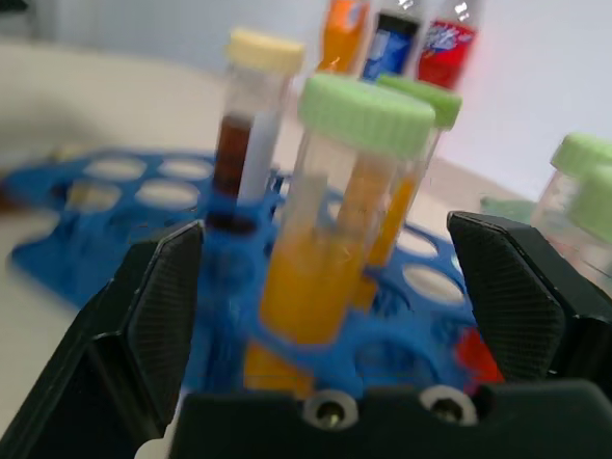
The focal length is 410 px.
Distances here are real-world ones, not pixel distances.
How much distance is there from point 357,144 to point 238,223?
0.361 ft

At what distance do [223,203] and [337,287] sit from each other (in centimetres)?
9.8

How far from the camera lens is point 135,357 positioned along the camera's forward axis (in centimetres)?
6.3

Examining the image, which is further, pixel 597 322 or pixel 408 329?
pixel 408 329

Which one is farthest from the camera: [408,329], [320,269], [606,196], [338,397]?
[408,329]

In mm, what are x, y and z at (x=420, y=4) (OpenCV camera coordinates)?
(168, -332, 604)

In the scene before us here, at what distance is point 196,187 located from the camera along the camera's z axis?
0.683ft

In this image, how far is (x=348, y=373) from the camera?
120mm

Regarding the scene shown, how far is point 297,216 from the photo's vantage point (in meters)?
0.106

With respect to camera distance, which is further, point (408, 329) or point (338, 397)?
point (408, 329)

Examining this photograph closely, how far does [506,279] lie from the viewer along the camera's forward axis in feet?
0.262

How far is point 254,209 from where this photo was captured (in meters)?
0.200

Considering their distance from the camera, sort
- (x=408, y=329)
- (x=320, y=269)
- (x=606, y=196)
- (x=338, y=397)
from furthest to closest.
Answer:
(x=408, y=329) → (x=320, y=269) → (x=606, y=196) → (x=338, y=397)

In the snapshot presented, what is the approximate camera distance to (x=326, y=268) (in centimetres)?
11.1

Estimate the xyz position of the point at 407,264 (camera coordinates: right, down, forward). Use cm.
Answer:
(4.7, 1.6, 19.2)

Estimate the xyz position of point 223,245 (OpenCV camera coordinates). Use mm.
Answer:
(-35, 7, 173)

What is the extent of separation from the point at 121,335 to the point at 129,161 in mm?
179

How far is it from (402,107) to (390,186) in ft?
0.064

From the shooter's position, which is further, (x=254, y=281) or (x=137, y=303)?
(x=254, y=281)

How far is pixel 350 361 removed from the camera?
0.125 metres

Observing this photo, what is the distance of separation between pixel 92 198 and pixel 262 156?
0.079m

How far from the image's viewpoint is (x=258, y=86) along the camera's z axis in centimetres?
16.9

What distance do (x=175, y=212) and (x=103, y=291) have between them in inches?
4.94
